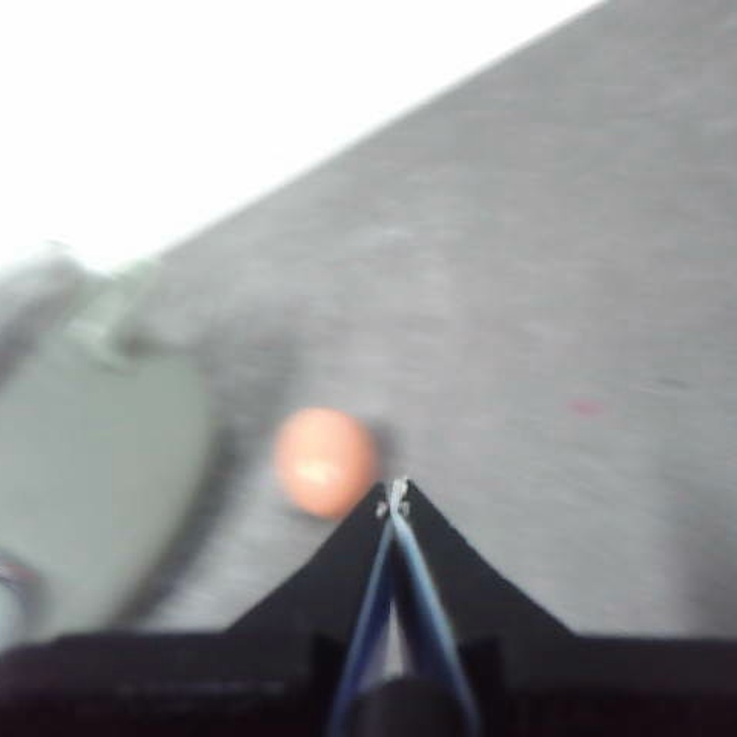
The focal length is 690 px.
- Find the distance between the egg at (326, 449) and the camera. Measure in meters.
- 0.318 m
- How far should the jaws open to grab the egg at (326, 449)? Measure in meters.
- 0.048 m
